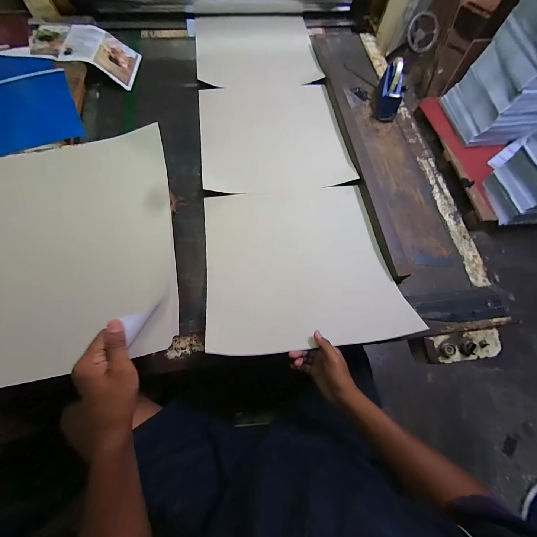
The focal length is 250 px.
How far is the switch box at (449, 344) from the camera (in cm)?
58.5
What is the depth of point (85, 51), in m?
0.789
